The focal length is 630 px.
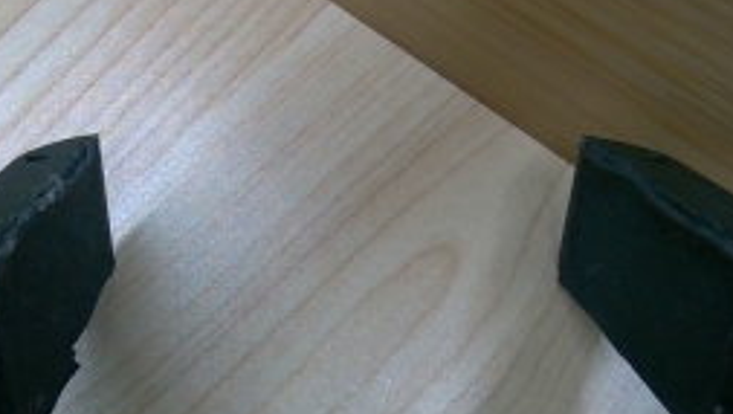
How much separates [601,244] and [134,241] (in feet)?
0.230

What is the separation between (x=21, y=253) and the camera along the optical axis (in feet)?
0.216

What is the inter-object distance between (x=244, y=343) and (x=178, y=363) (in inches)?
0.41

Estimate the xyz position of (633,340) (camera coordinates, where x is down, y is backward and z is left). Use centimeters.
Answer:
(1.7, -8.3, -3.3)

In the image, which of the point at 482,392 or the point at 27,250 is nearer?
the point at 27,250

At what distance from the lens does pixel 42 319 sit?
7.0 centimetres

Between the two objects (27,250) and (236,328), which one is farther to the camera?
(236,328)

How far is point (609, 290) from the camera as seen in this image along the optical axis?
8.6 centimetres

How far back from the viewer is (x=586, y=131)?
0.106 metres

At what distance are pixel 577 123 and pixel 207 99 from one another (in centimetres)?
6.3

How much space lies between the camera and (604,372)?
101 millimetres

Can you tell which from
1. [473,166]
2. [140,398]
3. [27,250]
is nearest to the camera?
[27,250]

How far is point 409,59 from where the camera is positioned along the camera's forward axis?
0.120 meters

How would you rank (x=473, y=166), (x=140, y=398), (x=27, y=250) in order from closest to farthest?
(x=27, y=250)
(x=140, y=398)
(x=473, y=166)

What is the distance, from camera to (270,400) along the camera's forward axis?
0.306ft

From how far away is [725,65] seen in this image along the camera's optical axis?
0.082 meters

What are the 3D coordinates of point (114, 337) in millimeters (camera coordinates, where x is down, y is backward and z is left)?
(20, -94, 39)

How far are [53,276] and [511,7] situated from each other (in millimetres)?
75

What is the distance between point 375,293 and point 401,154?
0.026 metres

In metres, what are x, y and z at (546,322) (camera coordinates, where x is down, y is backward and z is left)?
(0.018, -0.103, -0.028)

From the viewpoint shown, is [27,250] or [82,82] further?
[82,82]

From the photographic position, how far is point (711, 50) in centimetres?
8.2

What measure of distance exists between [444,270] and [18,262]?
0.064 m
